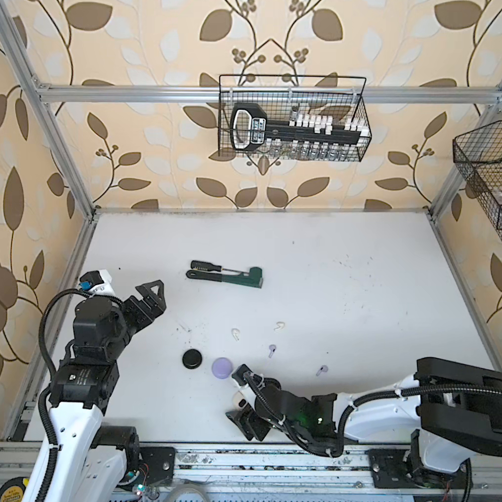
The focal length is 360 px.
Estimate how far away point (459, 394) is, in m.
0.50
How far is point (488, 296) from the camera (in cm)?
100.2
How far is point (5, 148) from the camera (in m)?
0.83
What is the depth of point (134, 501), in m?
0.74
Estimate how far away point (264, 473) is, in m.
0.75
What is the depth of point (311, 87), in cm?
92.1
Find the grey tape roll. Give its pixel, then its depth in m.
(186, 488), 0.695 m
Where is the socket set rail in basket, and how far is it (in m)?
(303, 134), 0.846 m
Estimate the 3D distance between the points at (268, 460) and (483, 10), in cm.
107.9
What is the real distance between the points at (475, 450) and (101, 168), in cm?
111.5
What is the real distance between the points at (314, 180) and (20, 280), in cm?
87.6
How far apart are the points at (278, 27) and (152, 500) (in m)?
1.04
